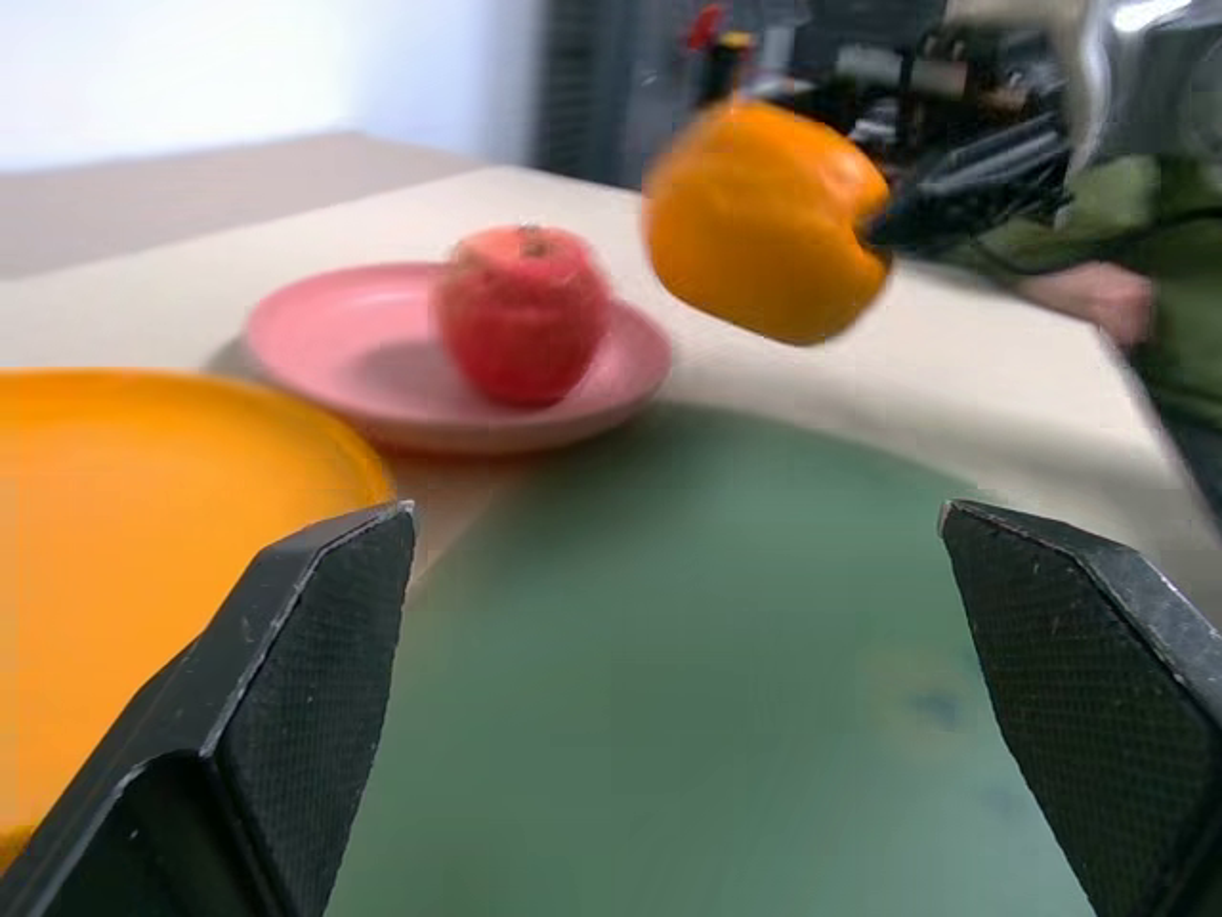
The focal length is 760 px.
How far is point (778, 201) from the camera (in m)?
0.21
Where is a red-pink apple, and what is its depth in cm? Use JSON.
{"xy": [520, 308], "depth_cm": 30.5}
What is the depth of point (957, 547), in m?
0.10
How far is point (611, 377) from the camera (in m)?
0.36
